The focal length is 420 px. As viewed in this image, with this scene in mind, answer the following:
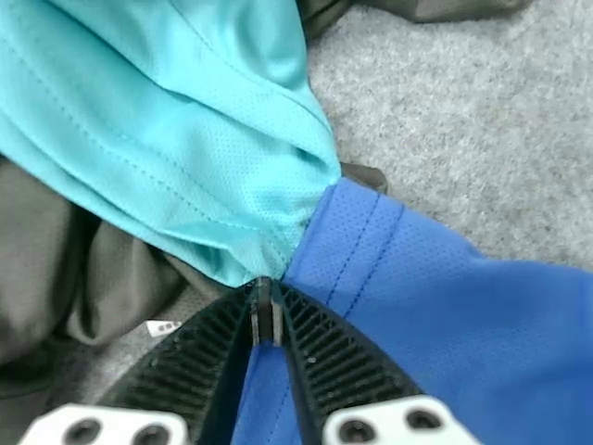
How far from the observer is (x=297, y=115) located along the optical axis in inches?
4.69

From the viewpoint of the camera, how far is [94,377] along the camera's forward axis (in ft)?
0.430

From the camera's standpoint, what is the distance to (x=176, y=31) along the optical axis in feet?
0.373

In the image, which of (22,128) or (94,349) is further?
(94,349)

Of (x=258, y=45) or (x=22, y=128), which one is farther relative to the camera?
(x=258, y=45)

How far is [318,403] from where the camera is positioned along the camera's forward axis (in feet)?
0.266

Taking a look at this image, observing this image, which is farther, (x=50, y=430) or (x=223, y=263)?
(x=223, y=263)

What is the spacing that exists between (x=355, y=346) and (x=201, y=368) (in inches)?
1.35

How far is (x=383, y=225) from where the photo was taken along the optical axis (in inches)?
4.70

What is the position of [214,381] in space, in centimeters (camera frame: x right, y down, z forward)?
(-1.5, 3.3, 8.6)

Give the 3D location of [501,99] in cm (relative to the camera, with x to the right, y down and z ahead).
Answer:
(7.0, -3.8, 13.8)

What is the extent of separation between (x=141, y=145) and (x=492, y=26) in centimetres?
11.7

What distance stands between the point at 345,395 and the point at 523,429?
7.9cm

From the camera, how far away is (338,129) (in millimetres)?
136

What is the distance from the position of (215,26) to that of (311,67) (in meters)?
0.035

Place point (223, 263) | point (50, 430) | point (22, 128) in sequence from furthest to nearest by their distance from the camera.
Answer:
1. point (223, 263)
2. point (22, 128)
3. point (50, 430)

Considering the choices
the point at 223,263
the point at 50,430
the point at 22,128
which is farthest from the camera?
the point at 223,263

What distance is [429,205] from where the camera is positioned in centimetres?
13.6

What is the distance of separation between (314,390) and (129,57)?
94 millimetres

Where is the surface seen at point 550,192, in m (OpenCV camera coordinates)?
(0.086, -0.008, 0.138)

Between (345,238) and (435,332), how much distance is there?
0.040 m

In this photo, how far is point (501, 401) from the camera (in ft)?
0.415

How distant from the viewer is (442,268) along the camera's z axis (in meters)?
0.121
